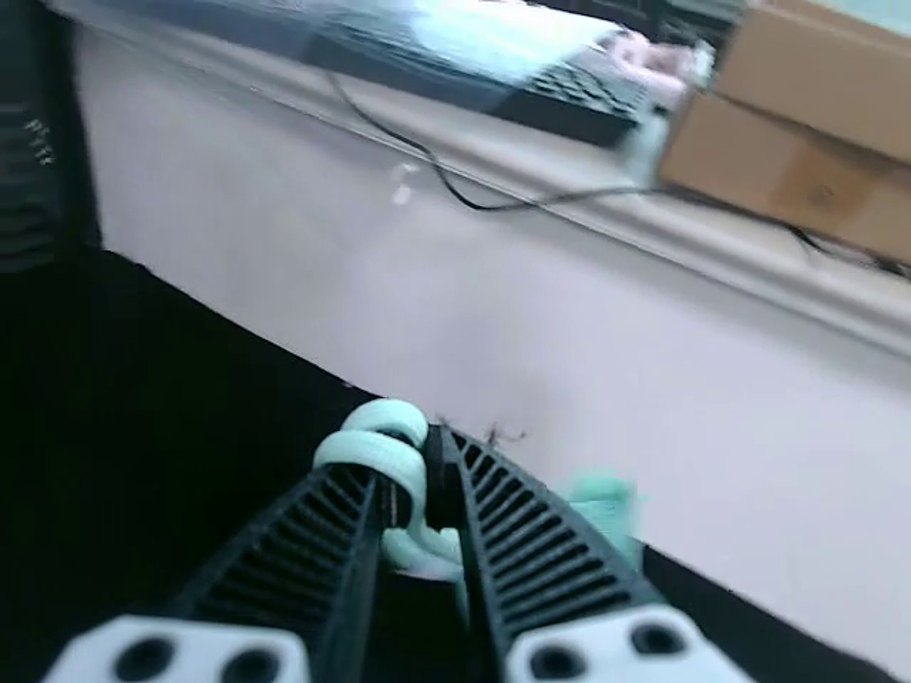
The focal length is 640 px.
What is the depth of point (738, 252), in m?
0.31
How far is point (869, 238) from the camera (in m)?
0.30
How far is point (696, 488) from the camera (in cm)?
42.1
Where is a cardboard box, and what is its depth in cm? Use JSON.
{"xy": [760, 162], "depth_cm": 29.4}
